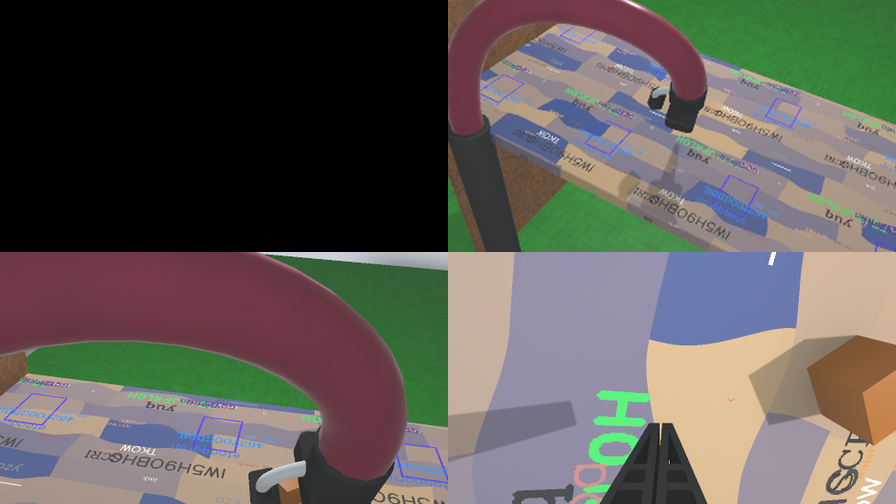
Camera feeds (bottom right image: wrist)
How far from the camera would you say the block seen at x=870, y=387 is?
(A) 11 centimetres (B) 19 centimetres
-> A
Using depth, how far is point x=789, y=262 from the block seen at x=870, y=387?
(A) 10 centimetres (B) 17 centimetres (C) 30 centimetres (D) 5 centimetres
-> D
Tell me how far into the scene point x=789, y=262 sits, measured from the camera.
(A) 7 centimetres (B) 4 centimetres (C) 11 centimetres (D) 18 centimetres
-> C
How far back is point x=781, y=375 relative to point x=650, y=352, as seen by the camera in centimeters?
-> 2 centimetres
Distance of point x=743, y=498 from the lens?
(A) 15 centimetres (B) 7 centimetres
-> A
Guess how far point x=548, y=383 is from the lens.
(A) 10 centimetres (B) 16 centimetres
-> A
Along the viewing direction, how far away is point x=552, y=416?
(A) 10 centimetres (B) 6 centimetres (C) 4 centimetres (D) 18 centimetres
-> A
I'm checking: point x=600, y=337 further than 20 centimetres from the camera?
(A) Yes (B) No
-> B
